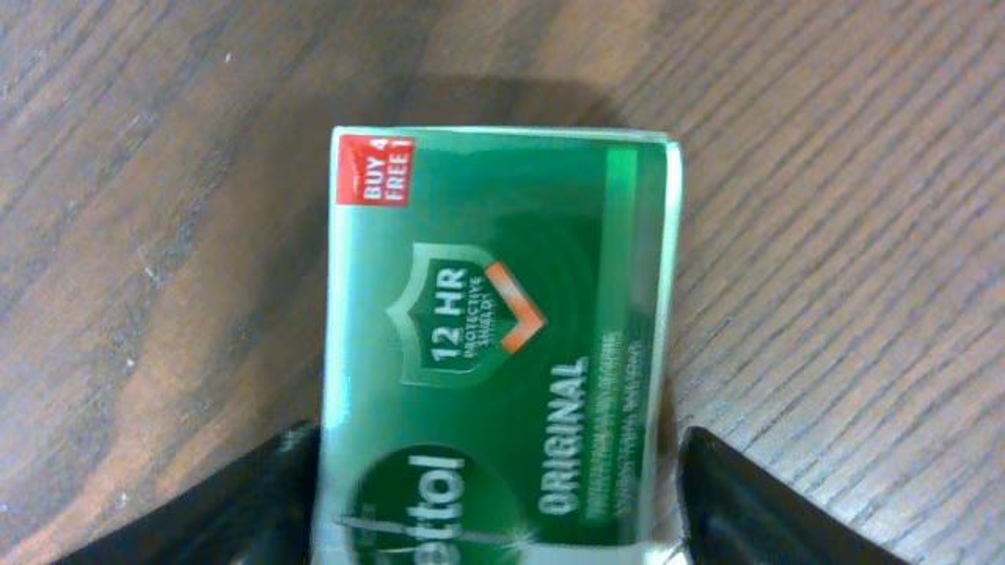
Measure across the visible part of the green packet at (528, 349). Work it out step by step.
Physical size ≈ 5.2 cm
Edges: (327, 339), (664, 356)
Size in pixels = √((664 − 327)² + (356 − 339)²) = 337 px
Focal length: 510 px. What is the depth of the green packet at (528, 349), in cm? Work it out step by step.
Depth = focal length × physical size / size in pixels = 510 × 5.2 / 337 = 7.9 cm
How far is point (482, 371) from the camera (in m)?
0.076
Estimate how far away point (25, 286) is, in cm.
11.5
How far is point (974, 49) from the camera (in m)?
0.097
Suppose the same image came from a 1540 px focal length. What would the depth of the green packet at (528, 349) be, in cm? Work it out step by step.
Depth = focal length × physical size / size in pixels = 1540 × 5.2 / 337 = 23.8 cm
